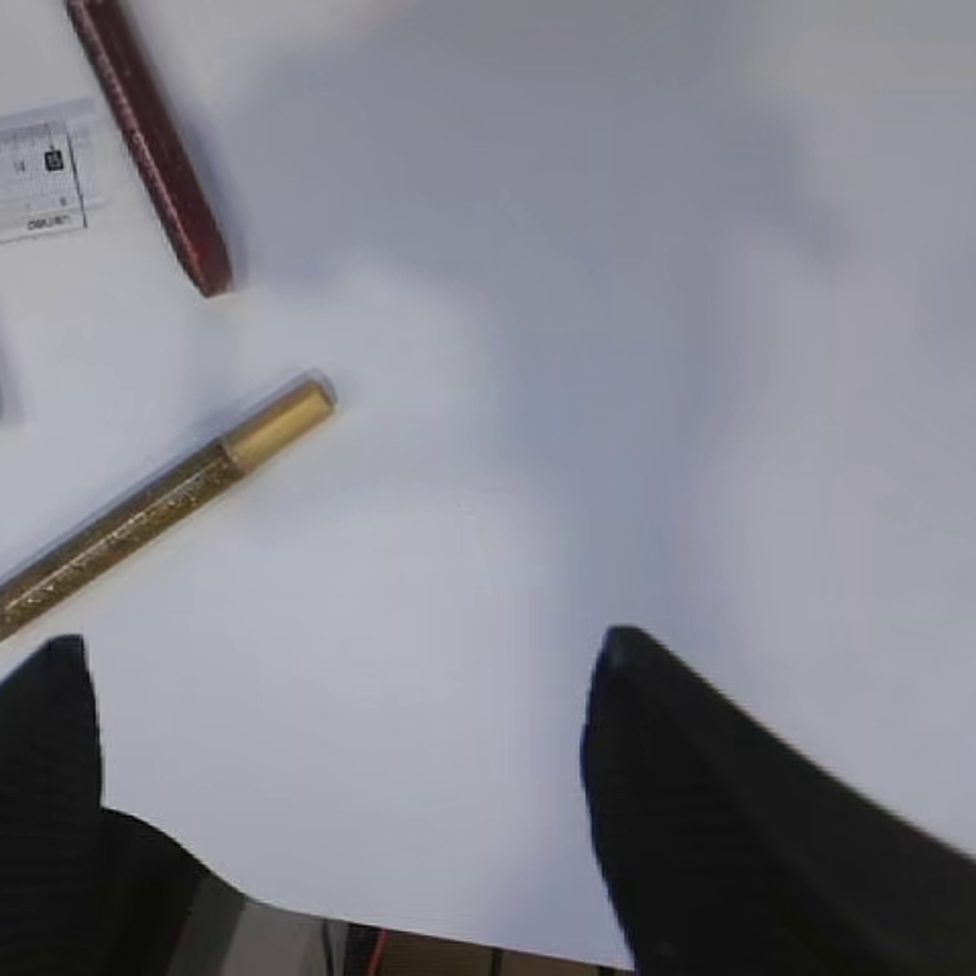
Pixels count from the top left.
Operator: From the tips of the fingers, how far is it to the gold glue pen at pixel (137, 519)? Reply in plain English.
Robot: 180mm in a straight line.
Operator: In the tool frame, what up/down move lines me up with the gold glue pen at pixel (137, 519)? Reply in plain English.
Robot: Shift 66mm down.
